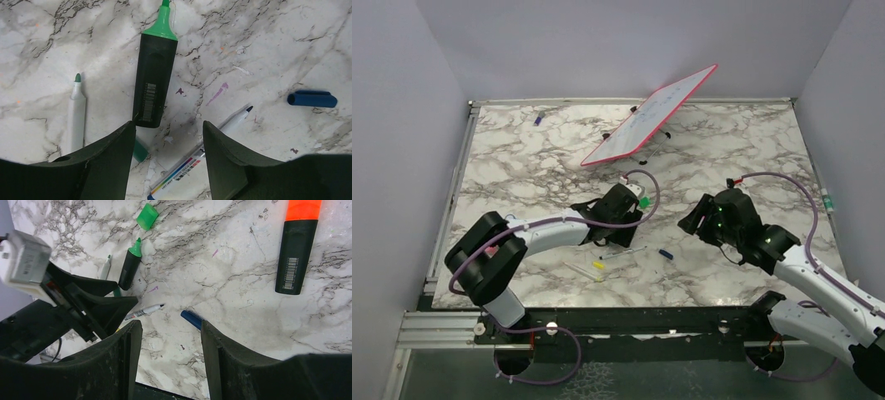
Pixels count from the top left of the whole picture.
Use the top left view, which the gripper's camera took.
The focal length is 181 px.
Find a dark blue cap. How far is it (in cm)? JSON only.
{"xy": [312, 99], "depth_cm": 16.1}
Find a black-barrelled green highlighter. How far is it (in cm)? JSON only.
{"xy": [153, 79], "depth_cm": 13.8}
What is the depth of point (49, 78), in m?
0.144
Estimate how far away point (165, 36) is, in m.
0.129
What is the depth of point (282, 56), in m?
0.157
